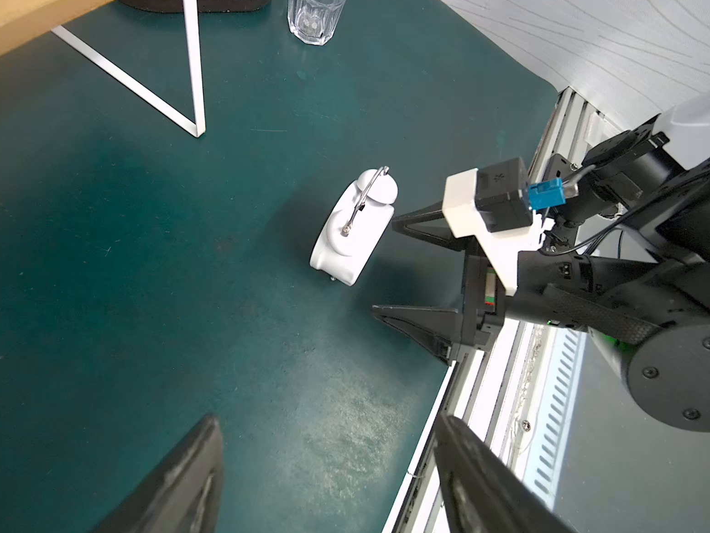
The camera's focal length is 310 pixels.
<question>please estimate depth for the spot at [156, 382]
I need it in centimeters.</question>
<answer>Depth: 23.7 centimeters.</answer>
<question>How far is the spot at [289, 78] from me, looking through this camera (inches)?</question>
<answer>Roughly 15.3 inches.</answer>
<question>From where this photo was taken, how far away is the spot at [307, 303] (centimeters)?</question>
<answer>It's about 30.2 centimeters away.</answer>
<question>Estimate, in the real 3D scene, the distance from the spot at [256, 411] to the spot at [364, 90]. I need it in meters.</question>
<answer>0.398 meters or so.</answer>
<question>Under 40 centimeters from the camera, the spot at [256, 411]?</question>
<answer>yes</answer>
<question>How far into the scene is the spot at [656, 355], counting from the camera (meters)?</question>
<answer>Estimated at 0.200 meters.</answer>
